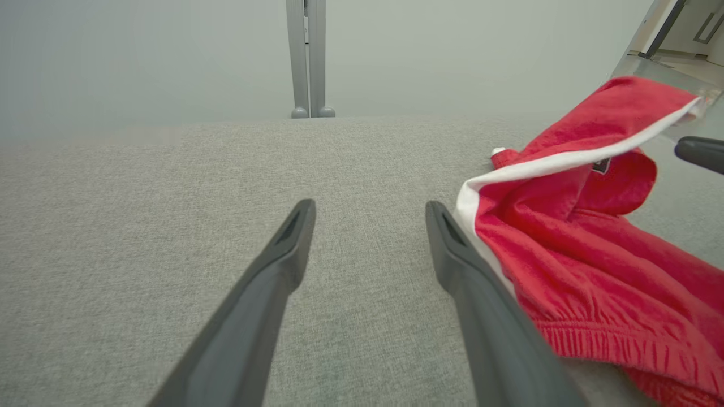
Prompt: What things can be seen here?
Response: A red garment with white trim, a grey fabric-like surface, a pale panel with metal posts, dark gripper fingers and part of another dark object at the right edge.

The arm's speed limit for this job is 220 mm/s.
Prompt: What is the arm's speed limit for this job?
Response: 220 mm/s.

Prompt: What is the distance between the camera and the point at (492, 60)? Reply in plain English.
Response: Roughly 0.735 m from the viewpoint.

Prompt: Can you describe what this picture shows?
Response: Two dark gripper fingers reach over a grey surface with a crumpled red and white garment on the right and a pale panel behind.

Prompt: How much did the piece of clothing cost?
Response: Can't tell from the photo.

Prompt: What's the depth to the garment near (599, 249)? Reply in plain English.
Response: 0.169 m, roughly.

